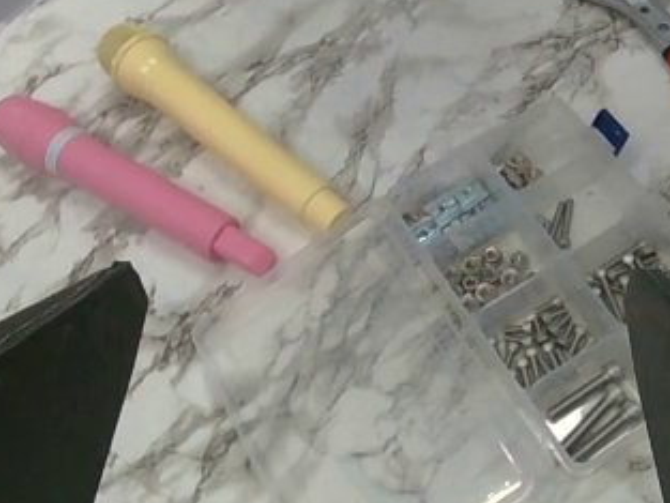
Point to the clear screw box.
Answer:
[484, 328]

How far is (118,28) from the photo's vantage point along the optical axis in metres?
0.613

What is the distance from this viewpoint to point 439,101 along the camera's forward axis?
58.0 cm

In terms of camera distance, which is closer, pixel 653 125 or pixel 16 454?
pixel 16 454

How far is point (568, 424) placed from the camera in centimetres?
45.9

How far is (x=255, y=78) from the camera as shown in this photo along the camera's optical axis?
2.040 ft

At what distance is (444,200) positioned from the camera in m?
0.531

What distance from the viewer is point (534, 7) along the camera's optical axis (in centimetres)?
60.3

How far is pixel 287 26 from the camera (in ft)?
2.096

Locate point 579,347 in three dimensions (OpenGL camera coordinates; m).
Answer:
(0.141, -0.055, -0.476)

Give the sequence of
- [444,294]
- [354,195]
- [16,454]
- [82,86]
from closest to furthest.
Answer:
[16,454] < [444,294] < [354,195] < [82,86]

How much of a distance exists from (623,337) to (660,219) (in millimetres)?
78

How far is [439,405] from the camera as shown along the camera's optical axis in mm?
483

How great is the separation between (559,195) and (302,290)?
170 millimetres

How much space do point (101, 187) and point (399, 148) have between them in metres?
0.198

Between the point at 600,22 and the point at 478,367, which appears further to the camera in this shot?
the point at 600,22

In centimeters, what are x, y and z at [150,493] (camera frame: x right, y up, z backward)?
(-10.2, -13.5, -49.5)

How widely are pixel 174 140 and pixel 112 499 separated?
24.6cm
